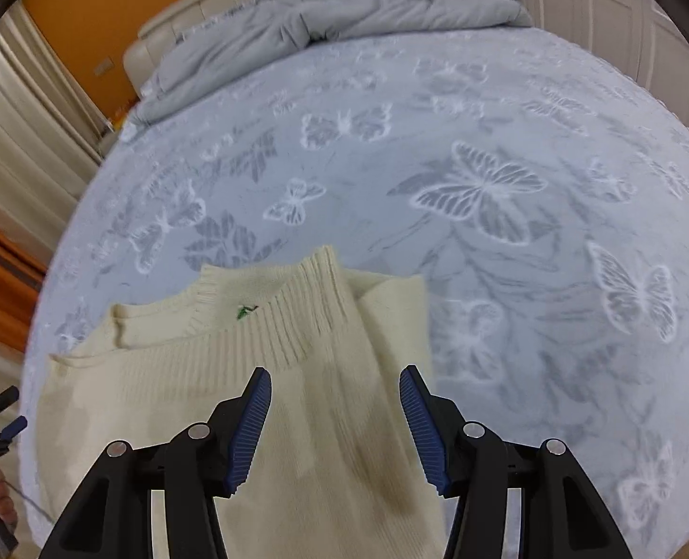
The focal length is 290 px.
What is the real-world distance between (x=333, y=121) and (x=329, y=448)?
1.283 ft

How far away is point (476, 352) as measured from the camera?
178mm

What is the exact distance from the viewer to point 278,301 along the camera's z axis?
20.8 cm

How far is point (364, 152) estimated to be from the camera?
313mm

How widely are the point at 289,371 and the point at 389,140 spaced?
0.275 metres

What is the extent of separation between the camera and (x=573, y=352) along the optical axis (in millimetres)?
156

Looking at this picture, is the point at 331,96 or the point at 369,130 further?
the point at 331,96

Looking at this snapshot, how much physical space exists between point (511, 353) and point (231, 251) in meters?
0.268

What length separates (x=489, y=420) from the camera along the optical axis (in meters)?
0.153

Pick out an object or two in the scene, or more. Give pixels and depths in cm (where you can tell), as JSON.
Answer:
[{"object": "butterfly-print bedspread", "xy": [498, 196], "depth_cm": 23.7}, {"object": "cream knit sweater", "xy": [301, 426], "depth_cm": 16.1}, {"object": "grey duvet", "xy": [309, 25]}]

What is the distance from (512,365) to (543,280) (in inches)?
2.91

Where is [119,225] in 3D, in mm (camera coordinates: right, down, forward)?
(-407, -108, 414)

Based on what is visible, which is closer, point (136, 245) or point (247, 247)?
point (247, 247)

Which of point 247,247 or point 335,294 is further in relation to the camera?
point 247,247

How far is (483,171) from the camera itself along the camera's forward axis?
0.257m

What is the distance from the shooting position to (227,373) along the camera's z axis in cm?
19.7

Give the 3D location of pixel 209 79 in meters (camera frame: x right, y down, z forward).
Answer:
(-0.392, -0.609, 0.657)

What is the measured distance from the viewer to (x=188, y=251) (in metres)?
0.309
